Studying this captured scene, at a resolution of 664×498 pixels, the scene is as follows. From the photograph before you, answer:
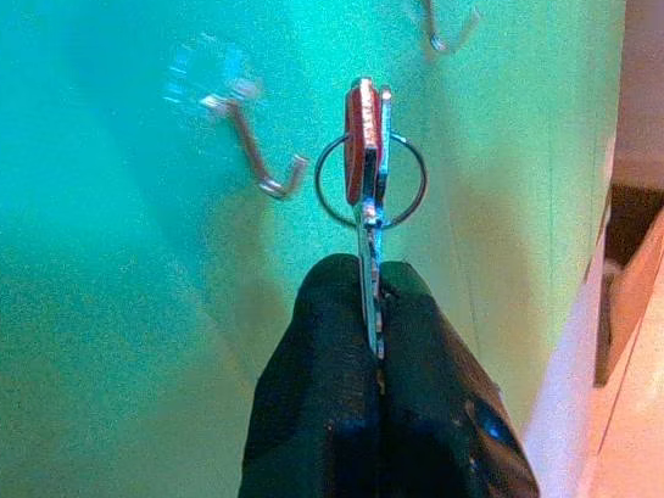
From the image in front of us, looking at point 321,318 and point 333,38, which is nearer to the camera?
point 321,318

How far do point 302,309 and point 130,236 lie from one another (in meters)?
0.037

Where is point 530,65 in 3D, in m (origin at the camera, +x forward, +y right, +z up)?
(0.238, 0.095, 0.088)

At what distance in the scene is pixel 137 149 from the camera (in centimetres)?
8.9

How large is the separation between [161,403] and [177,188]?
0.046m

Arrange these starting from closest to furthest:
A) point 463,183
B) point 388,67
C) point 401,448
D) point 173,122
point 401,448 < point 173,122 < point 388,67 < point 463,183

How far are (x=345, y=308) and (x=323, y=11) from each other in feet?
0.264

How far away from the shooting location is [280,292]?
0.413 feet

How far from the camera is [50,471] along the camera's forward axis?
0.089 metres

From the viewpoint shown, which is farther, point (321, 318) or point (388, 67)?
point (388, 67)

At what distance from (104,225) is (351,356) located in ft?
0.168

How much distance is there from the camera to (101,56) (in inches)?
3.17

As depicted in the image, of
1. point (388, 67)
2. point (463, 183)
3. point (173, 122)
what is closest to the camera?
point (173, 122)

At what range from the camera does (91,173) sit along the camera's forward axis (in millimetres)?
84

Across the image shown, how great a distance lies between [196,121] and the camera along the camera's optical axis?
97 millimetres

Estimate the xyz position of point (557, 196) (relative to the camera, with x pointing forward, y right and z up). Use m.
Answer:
(0.329, 0.148, 0.034)

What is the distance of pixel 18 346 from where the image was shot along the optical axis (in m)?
0.081

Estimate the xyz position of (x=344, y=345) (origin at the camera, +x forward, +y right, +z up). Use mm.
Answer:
(70, 2, -14)

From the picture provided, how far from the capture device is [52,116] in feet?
0.252

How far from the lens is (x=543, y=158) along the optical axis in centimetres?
29.0

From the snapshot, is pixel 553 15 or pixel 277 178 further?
pixel 553 15
